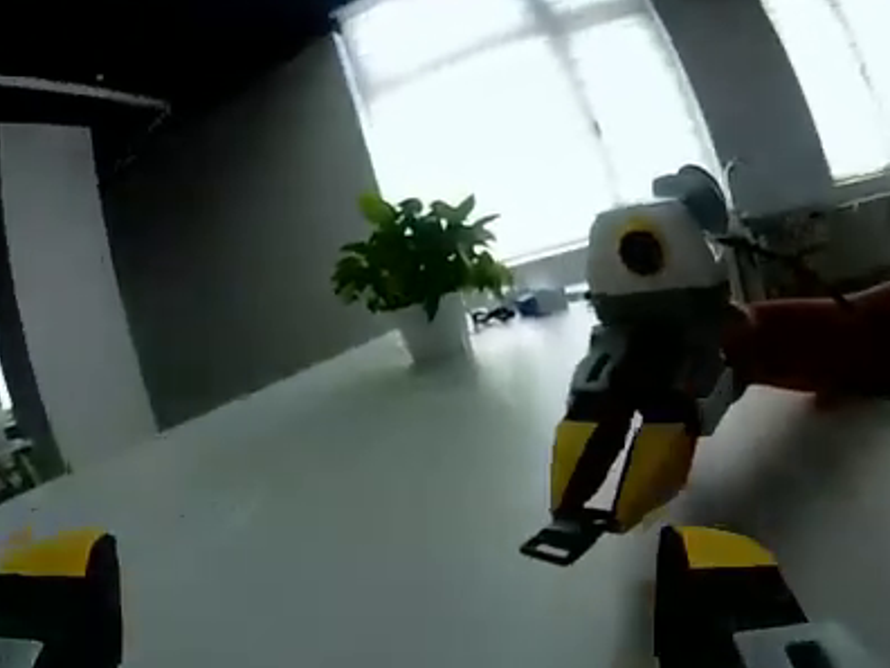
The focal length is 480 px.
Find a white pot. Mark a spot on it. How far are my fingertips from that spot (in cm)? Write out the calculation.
Where the fingertips would meet: at (367, 501), depth ≈ 12.4 cm
White pot: at (437, 338), depth ≈ 91.0 cm
Forward = object depth - fingertip depth = 91.0 - 12.4 = 78.6 cm
Right of the fingertips ≈ 11.8 cm
Down from the fingertips ≈ -1.1 cm
Distance = √(forward² + right² + down²) = √(78.6² + 11.8² + (-1.1)²) = 79.5 cm
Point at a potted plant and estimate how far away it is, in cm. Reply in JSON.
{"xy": [423, 253], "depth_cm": 89.7}
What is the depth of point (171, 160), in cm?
290.8
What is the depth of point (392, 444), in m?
0.515
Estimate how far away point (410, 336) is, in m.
0.937
